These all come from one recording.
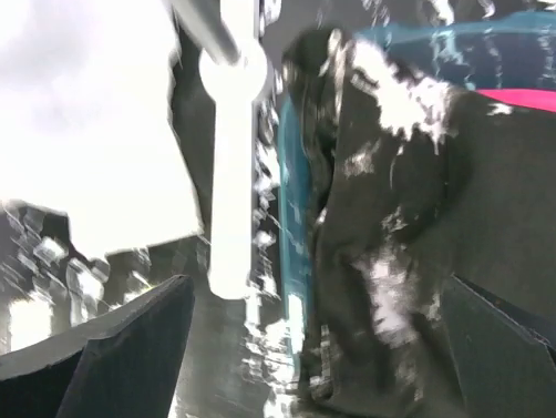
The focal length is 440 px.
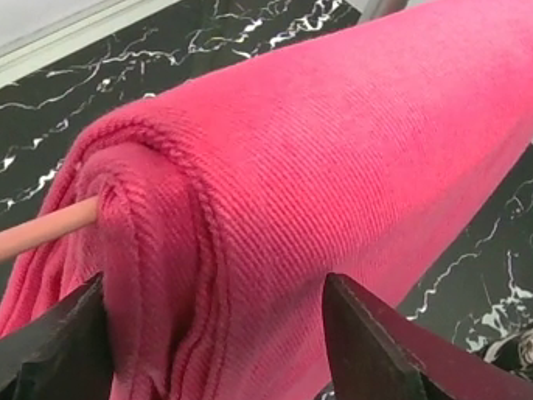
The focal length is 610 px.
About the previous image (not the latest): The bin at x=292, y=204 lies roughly 0.149 metres from the fingertips.
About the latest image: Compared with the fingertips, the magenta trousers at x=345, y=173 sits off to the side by 0.030 metres to the right.
